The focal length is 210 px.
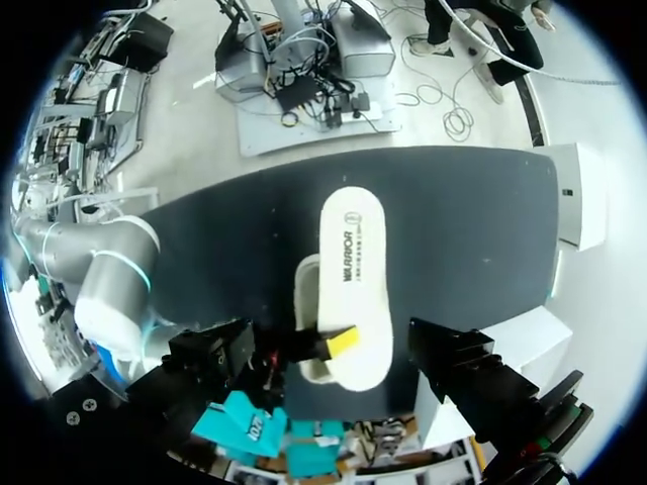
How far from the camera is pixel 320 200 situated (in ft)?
1.062

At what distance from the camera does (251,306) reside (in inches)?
15.31

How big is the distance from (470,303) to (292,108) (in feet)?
3.310

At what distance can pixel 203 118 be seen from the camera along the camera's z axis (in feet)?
3.089

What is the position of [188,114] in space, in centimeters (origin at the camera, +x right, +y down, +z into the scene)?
(-89.4, -84.7, 93.3)

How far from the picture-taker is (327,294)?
0.704ft

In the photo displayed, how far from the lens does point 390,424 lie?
1.265m

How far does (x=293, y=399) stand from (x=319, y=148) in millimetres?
1033

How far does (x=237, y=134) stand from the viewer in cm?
96.7

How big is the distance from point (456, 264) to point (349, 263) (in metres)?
0.237

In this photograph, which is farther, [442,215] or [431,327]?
[442,215]

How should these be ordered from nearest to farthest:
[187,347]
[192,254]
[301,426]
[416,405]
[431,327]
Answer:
[187,347] < [431,327] < [192,254] < [416,405] < [301,426]

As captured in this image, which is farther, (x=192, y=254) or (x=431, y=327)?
(x=192, y=254)

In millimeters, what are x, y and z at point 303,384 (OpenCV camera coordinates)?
(-63, 331, 442)

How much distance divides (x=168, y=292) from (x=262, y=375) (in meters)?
0.405

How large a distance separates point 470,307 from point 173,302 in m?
0.675

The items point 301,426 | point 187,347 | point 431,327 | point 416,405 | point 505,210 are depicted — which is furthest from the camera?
point 301,426

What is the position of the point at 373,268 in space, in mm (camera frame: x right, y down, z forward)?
(45, 20, 215)

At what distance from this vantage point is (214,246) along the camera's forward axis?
0.361 meters

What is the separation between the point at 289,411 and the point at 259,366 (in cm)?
48.6

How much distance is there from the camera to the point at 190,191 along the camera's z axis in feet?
3.505

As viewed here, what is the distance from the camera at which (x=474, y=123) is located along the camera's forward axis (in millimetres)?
856
